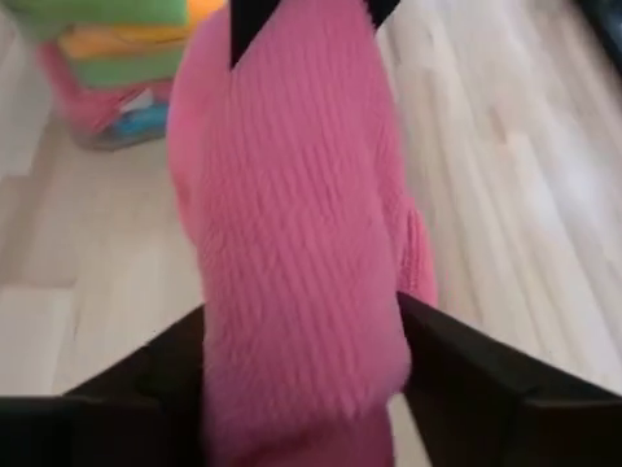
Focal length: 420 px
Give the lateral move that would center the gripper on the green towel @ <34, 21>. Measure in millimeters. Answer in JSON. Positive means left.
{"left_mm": 128}
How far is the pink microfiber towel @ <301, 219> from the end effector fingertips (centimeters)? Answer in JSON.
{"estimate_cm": 5}
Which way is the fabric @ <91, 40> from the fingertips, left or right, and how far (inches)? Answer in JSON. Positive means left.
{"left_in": 4}
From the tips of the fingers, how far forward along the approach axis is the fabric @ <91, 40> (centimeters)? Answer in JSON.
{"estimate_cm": 15}
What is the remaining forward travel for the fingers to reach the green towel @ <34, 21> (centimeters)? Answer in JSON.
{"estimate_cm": 13}
